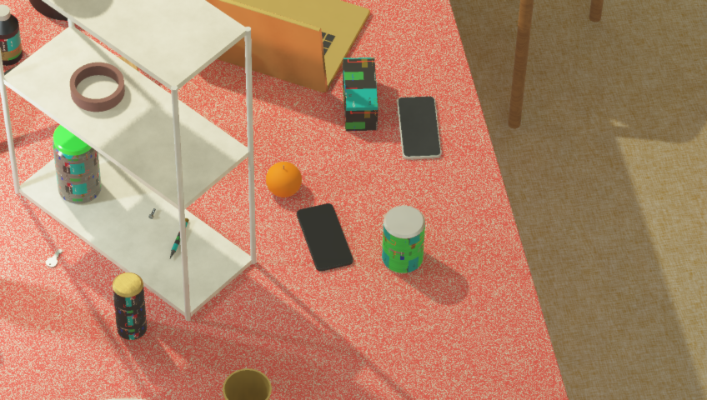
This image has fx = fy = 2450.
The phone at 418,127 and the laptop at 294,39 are 0.29 m apart.
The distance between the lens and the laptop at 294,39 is 4.52 m.
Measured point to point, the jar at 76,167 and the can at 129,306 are 0.31 m apart.
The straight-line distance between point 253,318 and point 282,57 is 0.55 m.
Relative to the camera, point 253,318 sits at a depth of 4.31 m.
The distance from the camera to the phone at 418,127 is 4.59 m.
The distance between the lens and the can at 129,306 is 4.20 m.
